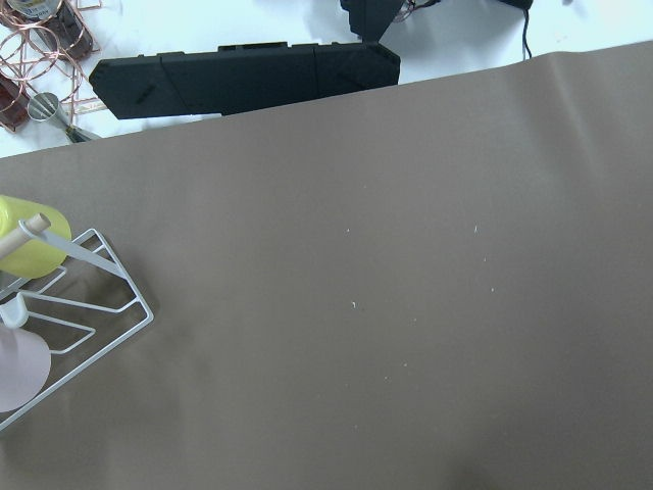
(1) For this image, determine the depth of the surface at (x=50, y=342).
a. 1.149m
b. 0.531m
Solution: b
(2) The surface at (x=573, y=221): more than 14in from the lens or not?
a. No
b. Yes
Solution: b
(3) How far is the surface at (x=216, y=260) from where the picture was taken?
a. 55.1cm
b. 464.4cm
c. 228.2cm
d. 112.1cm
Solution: a
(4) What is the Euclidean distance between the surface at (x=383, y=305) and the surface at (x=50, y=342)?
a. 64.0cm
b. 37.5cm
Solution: b
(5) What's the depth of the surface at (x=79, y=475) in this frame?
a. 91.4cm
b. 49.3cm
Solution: b
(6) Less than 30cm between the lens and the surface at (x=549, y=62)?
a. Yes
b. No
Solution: b
